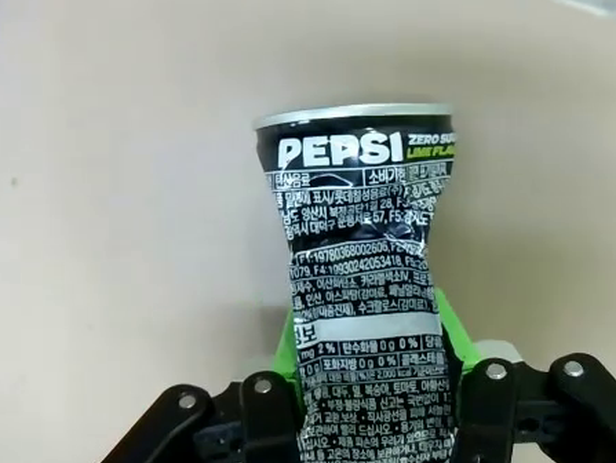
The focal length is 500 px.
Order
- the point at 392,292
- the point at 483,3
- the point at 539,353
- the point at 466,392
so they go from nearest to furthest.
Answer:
the point at 466,392 < the point at 392,292 < the point at 483,3 < the point at 539,353

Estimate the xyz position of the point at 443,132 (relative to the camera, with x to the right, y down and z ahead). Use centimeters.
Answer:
(3.3, -2.4, 11.9)

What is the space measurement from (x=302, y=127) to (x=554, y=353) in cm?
12.6

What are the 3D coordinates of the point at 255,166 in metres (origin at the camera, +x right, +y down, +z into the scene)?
(-0.018, -0.022, 0.165)

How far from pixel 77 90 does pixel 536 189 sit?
16.7 centimetres

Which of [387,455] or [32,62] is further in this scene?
[32,62]

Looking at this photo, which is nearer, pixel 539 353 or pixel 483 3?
pixel 483 3

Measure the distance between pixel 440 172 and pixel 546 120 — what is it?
0.200 ft

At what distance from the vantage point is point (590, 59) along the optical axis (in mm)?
147

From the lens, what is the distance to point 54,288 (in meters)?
0.182

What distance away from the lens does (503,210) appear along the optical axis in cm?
16.0

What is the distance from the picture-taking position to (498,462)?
0.267 ft

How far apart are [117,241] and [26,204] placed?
43 mm

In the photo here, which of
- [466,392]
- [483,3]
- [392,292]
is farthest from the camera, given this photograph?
[483,3]

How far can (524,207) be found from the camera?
0.159m

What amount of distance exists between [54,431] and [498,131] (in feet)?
0.728

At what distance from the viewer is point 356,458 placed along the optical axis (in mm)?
112

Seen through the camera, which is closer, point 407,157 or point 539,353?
point 407,157

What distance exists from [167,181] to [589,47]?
15.4 cm

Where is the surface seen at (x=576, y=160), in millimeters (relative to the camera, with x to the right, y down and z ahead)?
(92, -24, 154)

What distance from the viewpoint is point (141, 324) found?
0.180 metres

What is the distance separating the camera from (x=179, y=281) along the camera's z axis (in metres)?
0.175

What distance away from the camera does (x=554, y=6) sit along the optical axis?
14.5cm
